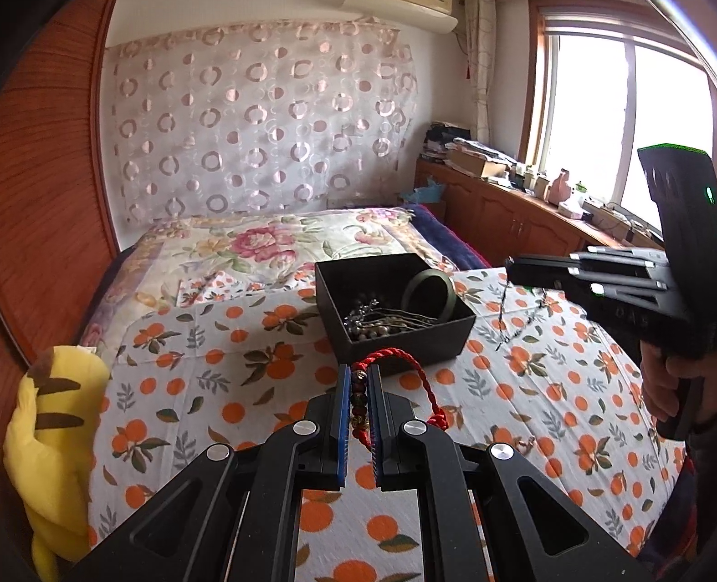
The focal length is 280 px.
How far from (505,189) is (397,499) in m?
1.700

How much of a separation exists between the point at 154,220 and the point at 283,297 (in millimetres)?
1998

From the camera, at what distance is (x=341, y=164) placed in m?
1.972

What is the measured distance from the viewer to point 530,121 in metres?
1.429

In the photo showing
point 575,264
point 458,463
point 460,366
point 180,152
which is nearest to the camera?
point 458,463

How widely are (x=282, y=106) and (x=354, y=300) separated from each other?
6.148ft

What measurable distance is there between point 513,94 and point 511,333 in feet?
6.994

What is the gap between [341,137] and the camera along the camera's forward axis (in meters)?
1.854

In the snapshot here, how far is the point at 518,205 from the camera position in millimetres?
1343

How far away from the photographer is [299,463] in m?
0.065

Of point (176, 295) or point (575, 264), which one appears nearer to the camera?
point (575, 264)

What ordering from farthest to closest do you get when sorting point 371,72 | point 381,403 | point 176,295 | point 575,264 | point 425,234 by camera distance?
point 371,72 > point 425,234 > point 176,295 > point 575,264 > point 381,403

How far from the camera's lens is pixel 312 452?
7.0 centimetres

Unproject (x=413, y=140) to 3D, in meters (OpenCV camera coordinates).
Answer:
(0.452, -1.241, 2.040)

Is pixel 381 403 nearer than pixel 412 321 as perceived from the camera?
Yes

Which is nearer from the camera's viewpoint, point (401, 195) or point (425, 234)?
point (425, 234)

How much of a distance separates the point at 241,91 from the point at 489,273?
1.930 metres

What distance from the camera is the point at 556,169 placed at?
1.473 meters

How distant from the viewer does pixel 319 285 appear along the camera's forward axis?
29.5cm

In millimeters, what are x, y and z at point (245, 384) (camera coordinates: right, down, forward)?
(-104, 85, 233)

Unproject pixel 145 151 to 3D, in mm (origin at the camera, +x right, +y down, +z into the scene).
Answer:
(-1478, -995, 1348)

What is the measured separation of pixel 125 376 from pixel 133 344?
0.164ft

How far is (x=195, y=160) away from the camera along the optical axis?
1.559 metres
